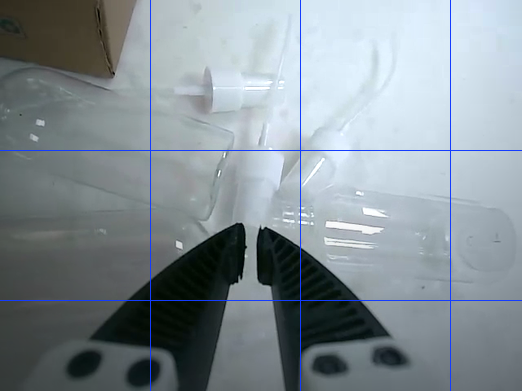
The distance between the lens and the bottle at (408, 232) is 22 cm.
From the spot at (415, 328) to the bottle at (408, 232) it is 5 cm.
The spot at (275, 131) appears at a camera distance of 22 cm.
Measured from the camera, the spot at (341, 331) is 9 cm away.
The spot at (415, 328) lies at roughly 19 cm from the camera.
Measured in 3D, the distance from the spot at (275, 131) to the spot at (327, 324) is 15 cm.
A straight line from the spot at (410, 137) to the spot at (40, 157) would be 22 cm long.
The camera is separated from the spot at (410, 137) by 25 cm.
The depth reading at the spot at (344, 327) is 9 cm.
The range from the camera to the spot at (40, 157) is 17 cm.
